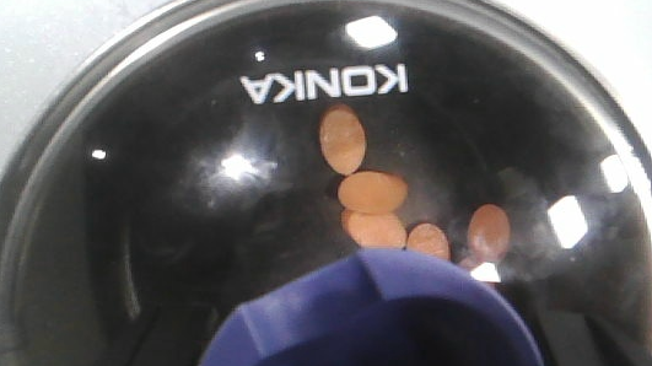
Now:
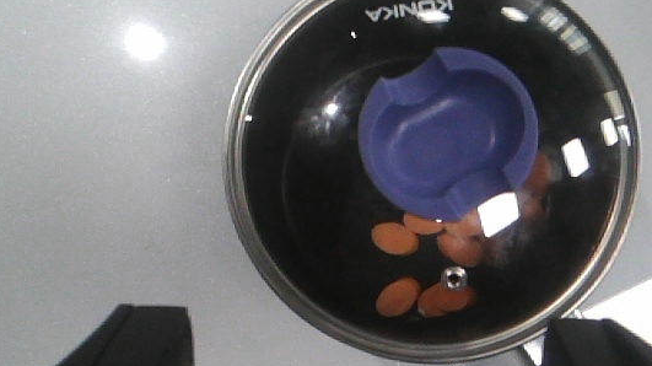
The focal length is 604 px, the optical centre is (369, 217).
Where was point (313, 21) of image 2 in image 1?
[141, 84]
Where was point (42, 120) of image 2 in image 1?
out of view
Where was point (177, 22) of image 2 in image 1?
out of view
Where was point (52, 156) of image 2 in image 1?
out of view
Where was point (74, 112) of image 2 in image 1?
out of view
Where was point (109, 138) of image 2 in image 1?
out of view
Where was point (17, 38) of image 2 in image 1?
out of view
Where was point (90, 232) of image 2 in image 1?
out of view
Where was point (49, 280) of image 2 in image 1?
out of view
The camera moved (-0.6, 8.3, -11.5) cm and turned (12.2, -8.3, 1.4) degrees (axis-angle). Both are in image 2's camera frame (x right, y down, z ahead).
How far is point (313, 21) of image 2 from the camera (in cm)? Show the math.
Same point in image 1: (141, 84)
Lens distortion: small
Corrected for the turn = (141, 84) rotated by (-12.2, 8.3, -1.4) degrees = (239, 222)
Shift in y = 222 - 21 = 201 px
Pixels from centre = 222 - 217 = 5 px
Depth = (focal length · move down - pixels from centre · move ahead) / shift = (604 · 8.3 - 5 · (-11.5)) / 201 = (5013.2 - (-57.5)) / 201 = 5070.7 / 201 = 25.2 cm
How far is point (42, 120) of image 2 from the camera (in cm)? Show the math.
Same point in image 1: out of view, so can't triangulate
Depth by eye ≈ 34.3 cm
